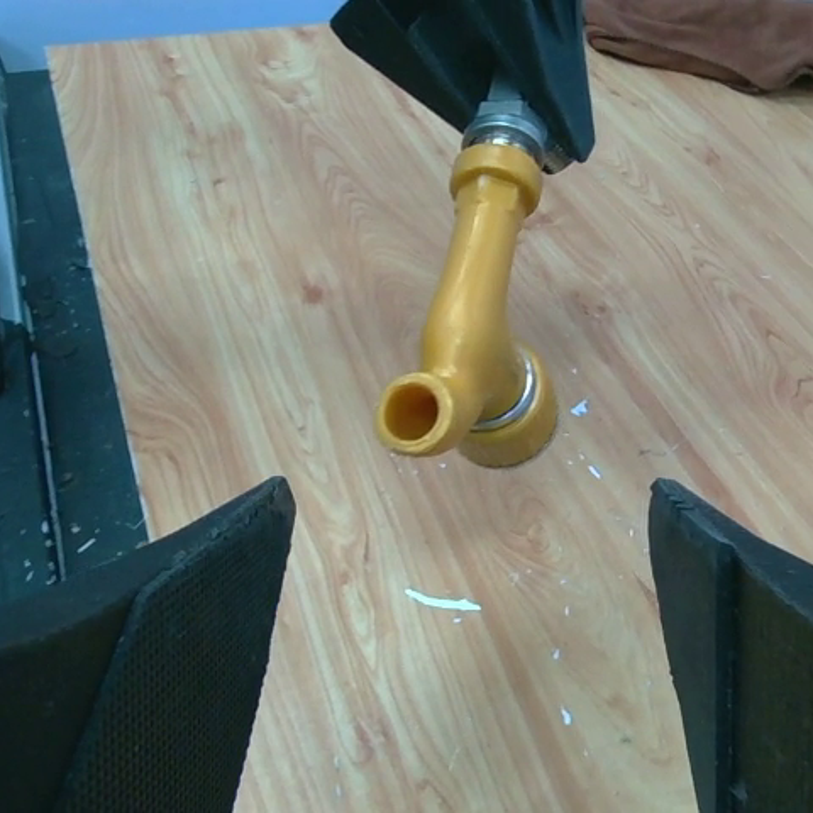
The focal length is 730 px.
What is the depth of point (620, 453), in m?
0.390
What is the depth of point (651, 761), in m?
0.292
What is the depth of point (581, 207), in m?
0.528
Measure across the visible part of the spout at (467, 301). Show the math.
Real size ≈ 9.0 cm
Opposite edges: (467, 148), (467, 458)
Apparent size = 458 - 148 = 310 px
